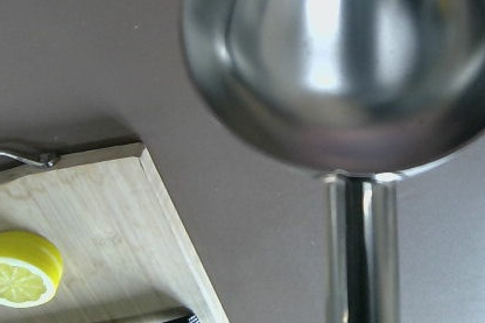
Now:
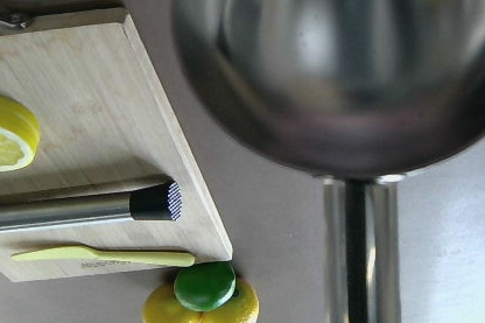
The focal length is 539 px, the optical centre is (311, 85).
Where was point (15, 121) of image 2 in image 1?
[40, 256]
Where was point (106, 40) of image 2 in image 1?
[125, 173]
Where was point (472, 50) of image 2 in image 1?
moved
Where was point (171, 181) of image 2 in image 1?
[191, 314]
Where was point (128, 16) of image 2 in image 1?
[145, 150]
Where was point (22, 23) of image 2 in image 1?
[50, 162]
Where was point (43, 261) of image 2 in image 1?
out of view
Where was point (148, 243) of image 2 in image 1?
out of view
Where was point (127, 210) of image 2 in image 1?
out of view
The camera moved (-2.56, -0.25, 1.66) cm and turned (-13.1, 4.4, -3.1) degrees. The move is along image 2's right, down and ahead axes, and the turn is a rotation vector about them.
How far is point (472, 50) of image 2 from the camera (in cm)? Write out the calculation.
In image 1: it moved, so can't triangulate
Estimated depth ~ 12.5 cm
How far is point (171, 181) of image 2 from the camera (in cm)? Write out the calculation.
In image 1: (191, 314)
Lens distortion: small
With the camera's turn undone = (191, 314) rotated by (13.1, -4.4, 3.1) degrees = (147, 175)
Disparity in x = 147 - 171 = -24 px
Pixels from centre = 147 - 311 = -164 px
Depth = (focal length * move right - pixels from centre * move ahead) / disparity = (539 * (-2.56) - (-164) * 1.66) / (-24) = (-1379.84 - (-272.24)) / (-24) = -1107.6 / (-24) = 46.1 cm
